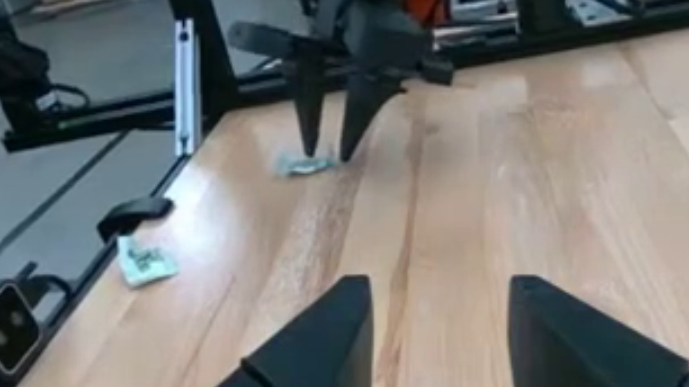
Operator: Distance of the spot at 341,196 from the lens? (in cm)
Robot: about 54.8 cm
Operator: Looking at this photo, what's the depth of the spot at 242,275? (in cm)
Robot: about 48.2 cm
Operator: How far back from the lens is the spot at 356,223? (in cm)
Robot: about 50.6 cm
